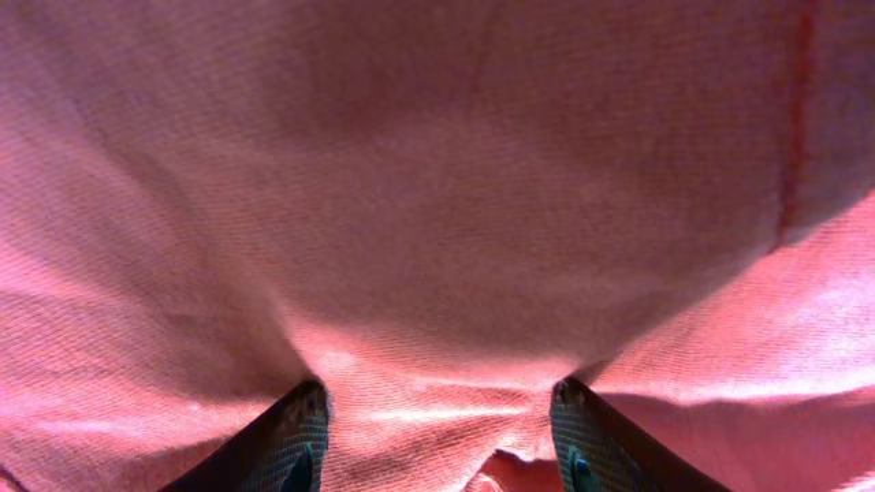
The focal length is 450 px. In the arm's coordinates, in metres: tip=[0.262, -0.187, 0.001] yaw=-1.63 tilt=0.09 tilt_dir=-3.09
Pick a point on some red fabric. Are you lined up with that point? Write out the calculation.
Red fabric: pixel (427, 212)
Where the gripper would land: (436, 398)
Error right in the picture ≈ -0.002 m
Error up in the picture ≈ 0.044 m
Picture right, in the arm's axes = (cos(yaw), sin(yaw)) = (cos(-1.63), sin(-1.63)) = (-0.059, -0.998)
Picture up, in the arm's axes = (-sin(yaw), cos(yaw)) = (0.998, -0.059)
Move = error right × picture right + error up × picture up = -0.002 × (-0.059, -0.998) + 0.044 × (0.998, -0.059) = (0.044, -0.001) m
Goal = tip + move = (0.262, -0.187) + (0.044, -0.001) = (0.306, -0.188) m
Distance to move = √(0.044² + (-0.001)²) = 0.044 m
Lined up (within 0.02 m)? 0.044 ≥ 0.02, so no
